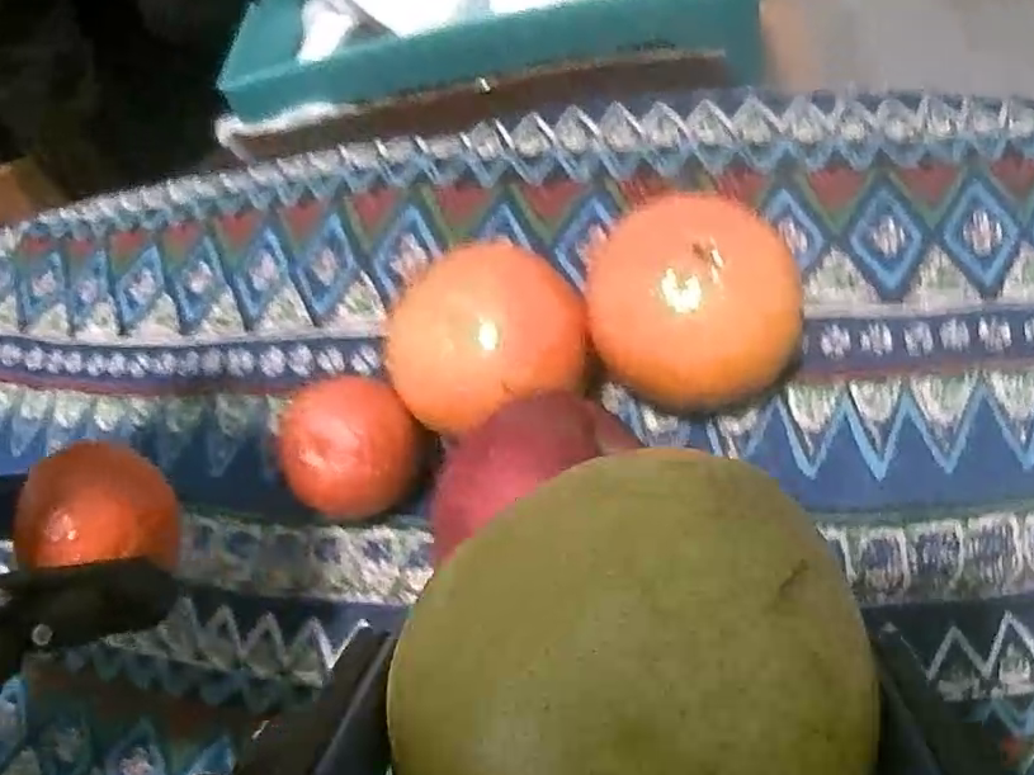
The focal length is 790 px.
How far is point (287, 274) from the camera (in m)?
0.301
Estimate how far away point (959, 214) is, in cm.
26.3
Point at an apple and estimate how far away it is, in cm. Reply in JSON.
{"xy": [541, 434], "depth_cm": 19.0}
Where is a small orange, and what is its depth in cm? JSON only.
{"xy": [695, 297], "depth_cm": 21.6}
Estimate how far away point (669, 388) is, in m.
0.229
